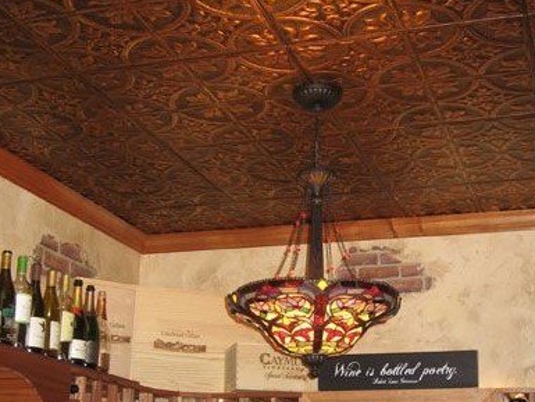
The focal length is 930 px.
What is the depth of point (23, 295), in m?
3.785
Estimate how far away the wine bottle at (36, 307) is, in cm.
380.1
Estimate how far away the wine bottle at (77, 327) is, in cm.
427.9
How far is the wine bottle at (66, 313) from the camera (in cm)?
414.8
